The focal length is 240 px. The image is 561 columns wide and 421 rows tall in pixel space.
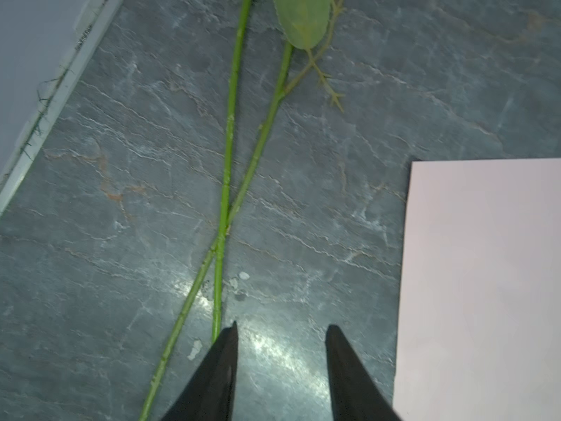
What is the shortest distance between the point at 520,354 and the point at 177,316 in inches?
10.74

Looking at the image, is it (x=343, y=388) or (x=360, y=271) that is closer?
(x=343, y=388)

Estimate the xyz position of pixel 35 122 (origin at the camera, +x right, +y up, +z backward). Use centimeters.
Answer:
(-16.2, 5.4, -15.2)

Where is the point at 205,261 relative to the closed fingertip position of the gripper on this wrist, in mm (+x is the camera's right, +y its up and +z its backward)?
(-51, 16, -75)

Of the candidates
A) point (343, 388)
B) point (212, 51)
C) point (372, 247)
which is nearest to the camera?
point (343, 388)

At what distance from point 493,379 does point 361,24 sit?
10.77 inches

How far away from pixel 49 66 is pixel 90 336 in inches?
7.02

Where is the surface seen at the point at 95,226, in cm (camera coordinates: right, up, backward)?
(-13.3, -1.0, -16.7)

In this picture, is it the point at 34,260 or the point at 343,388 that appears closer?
the point at 343,388

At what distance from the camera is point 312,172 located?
0.550 feet

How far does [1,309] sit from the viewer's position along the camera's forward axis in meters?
0.17

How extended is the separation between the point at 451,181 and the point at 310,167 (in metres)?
0.10

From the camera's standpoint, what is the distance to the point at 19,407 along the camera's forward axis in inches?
7.30

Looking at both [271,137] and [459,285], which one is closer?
[271,137]

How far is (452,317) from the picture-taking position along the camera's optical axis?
188 mm

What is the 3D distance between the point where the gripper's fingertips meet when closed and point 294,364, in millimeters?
114

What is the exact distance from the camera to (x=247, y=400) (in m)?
0.19

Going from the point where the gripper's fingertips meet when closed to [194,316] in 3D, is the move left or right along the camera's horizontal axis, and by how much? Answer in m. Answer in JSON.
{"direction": "left", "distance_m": 0.063}

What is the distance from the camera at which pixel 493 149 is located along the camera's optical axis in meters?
0.17

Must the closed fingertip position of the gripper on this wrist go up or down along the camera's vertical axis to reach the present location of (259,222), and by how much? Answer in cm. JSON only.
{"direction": "up", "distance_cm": 4.1}

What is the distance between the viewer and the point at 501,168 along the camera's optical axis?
0.565ft

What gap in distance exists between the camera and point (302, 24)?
0.14 m

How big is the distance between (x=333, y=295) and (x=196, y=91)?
6.62 inches

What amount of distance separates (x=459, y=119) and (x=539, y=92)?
0.187 feet

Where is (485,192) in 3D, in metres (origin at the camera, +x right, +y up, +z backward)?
(0.149, 0.013, -0.174)

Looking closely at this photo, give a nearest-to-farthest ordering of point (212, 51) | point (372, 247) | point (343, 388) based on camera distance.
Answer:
point (343, 388) < point (212, 51) < point (372, 247)

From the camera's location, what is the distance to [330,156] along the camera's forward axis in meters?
0.17
